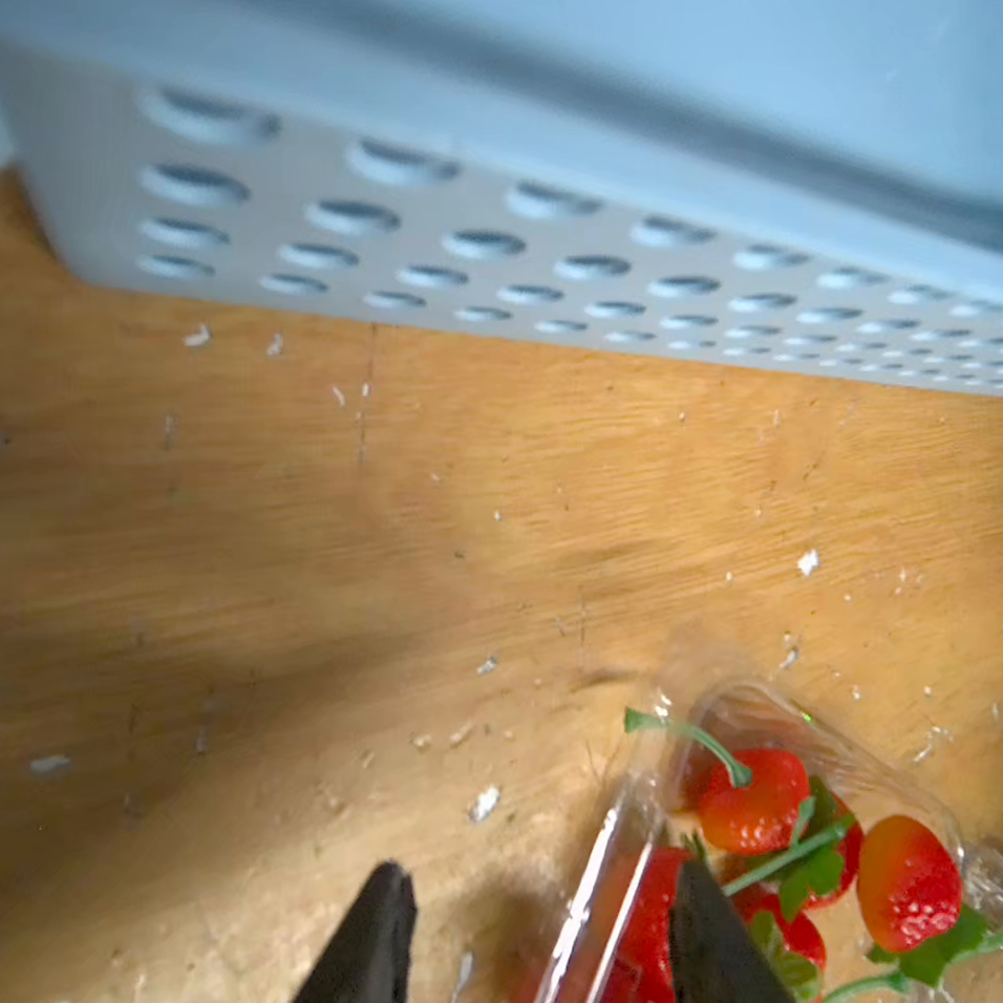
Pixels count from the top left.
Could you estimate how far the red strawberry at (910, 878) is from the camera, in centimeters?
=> 17.3
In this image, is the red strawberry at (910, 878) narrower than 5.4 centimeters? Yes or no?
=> yes
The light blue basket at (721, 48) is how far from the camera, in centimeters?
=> 16.7
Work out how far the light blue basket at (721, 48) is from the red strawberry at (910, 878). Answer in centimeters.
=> 19.3
